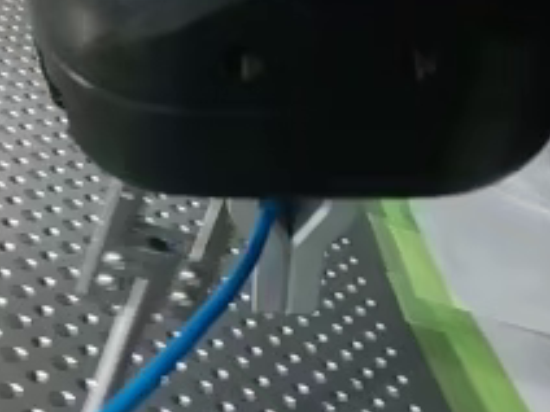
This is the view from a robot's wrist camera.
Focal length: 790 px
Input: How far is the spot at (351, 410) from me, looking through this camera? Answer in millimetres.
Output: That's 362 millimetres.
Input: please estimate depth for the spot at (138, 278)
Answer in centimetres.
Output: Maybe 19.3 centimetres.
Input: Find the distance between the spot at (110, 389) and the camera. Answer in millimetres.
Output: Maybe 215 millimetres.
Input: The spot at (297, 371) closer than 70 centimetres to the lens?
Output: yes
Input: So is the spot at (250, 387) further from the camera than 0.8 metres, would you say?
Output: no
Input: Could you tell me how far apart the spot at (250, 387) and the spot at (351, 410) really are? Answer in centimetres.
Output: About 5.0 centimetres apart.
